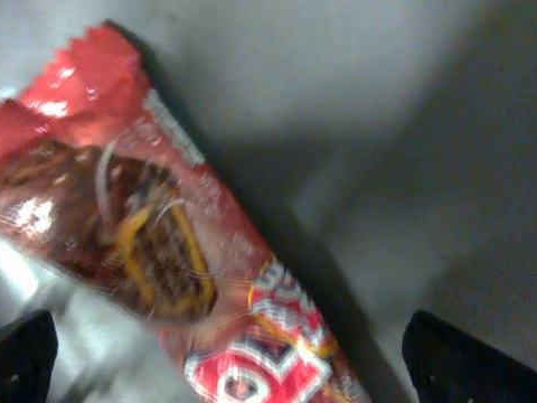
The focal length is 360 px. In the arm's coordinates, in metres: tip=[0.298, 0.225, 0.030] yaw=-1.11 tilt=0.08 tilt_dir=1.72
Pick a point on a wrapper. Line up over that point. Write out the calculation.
Wrapper: at (75, 169)
Going straight down, the gripper lands at: (224, 330)
Gap right in the picture ≈ -0.031 m
Gap up in the picture ≈ 0.046 m
Picture right, in the arm's axes = (cos(yaw), sin(yaw)) = (cos(-1.11), sin(-1.11)) = (0.445, -0.896)
Picture up, in the arm's axes = (-sin(yaw), cos(yaw)) = (0.896, 0.445)
Move = gap right · picture right + gap up · picture up = -0.031 · (0.445, -0.896) + 0.046 · (0.896, 0.445) = (0.027, 0.048) m
New position = tip + move = (0.298, 0.225) + (0.027, 0.048) = (0.325, 0.273) m
Length of the move = √(0.027² + 0.048²) = 0.055 m
Lined up already (within 0.02 m)? 0.055 ≥ 0.02, so no
